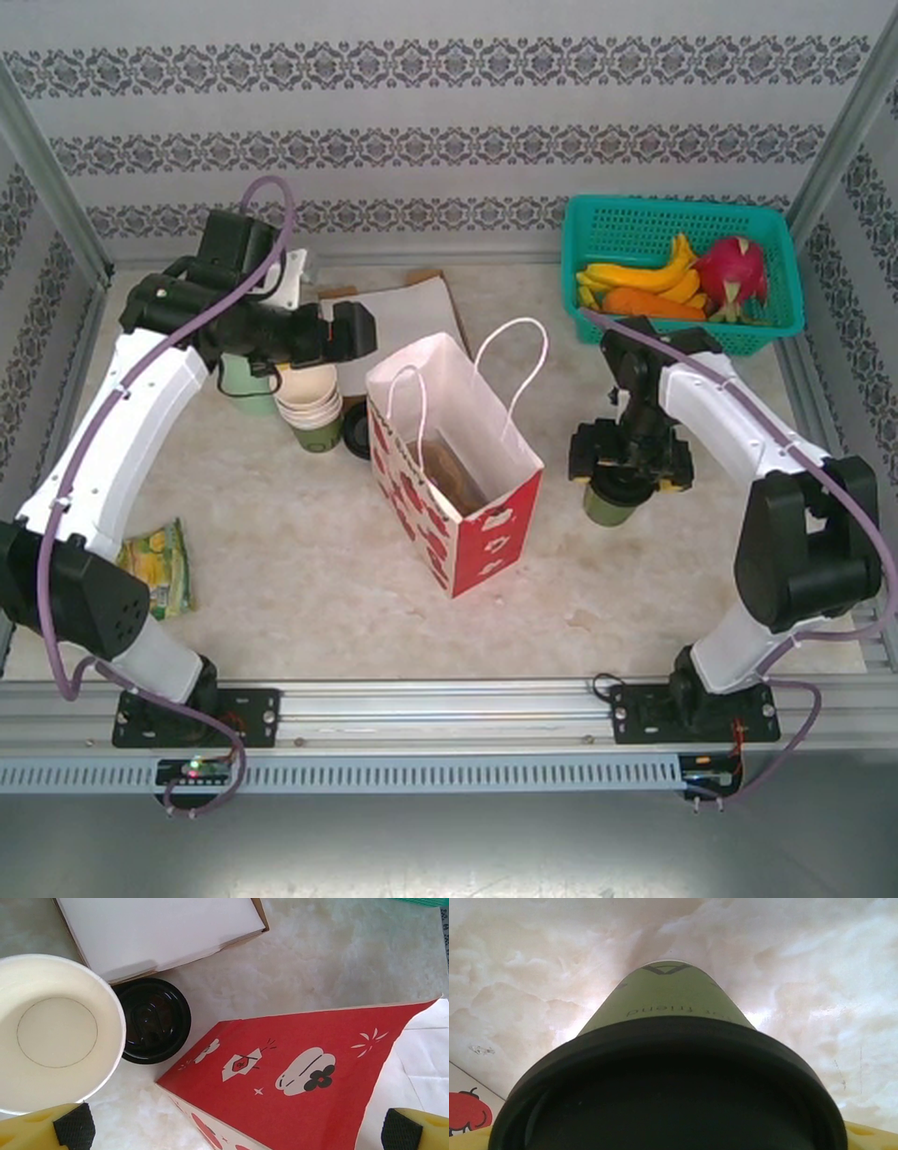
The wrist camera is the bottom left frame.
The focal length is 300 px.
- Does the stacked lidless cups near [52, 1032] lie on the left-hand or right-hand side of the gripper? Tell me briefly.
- Relative to the end effector, the stacked lidless cups near [52, 1032] falls on the left.
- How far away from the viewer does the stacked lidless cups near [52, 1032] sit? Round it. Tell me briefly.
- The range from the camera to the stacked lidless cups near [52, 1032] is 0.25 m.
